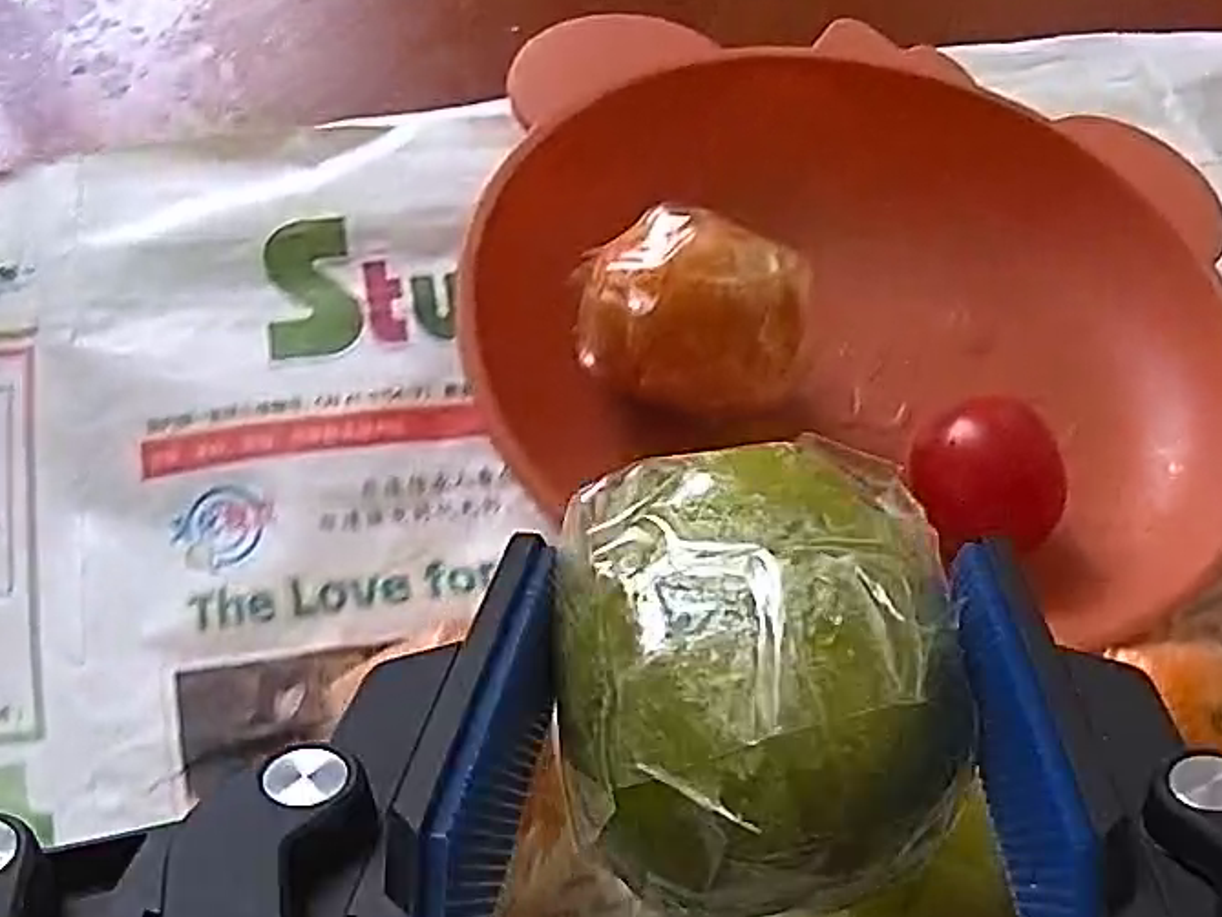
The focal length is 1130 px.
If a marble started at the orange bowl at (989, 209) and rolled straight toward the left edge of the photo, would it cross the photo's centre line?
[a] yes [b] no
a
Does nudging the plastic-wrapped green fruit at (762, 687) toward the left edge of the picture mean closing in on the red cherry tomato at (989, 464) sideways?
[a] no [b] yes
a
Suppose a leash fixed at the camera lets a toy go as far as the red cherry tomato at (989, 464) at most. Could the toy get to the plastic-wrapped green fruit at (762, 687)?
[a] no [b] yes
b
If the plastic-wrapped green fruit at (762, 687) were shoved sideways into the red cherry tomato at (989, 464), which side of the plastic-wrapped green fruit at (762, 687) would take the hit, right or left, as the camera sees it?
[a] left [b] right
b
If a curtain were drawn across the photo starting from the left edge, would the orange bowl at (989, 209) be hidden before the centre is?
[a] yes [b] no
b
